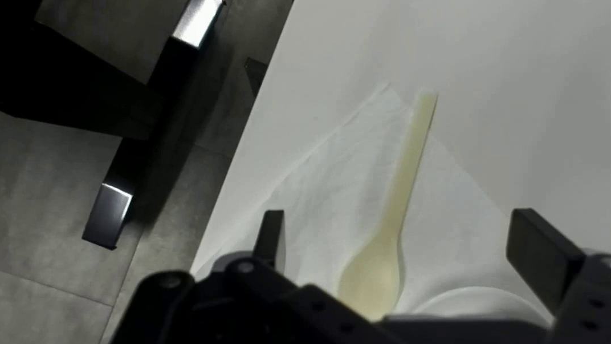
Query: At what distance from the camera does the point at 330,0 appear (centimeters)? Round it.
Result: 25
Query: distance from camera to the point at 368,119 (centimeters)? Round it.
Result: 25
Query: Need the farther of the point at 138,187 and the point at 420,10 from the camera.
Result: point at 138,187
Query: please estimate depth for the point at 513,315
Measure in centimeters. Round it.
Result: 26
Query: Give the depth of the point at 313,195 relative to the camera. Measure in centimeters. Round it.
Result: 25
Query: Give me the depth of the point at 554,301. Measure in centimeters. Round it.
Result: 13
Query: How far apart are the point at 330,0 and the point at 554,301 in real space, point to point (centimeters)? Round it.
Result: 20
